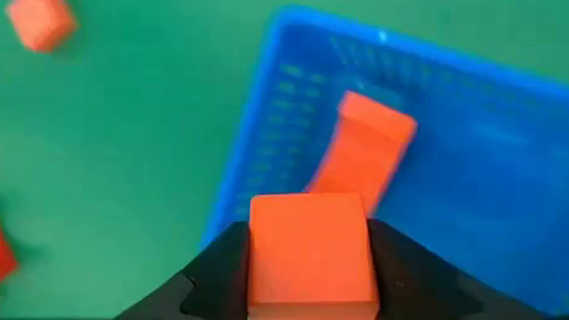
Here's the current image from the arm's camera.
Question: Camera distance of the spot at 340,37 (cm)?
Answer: It's 14.1cm away.

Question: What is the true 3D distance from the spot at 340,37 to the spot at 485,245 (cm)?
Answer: That's roughly 11.2cm.

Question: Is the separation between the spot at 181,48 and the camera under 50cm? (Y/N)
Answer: Y

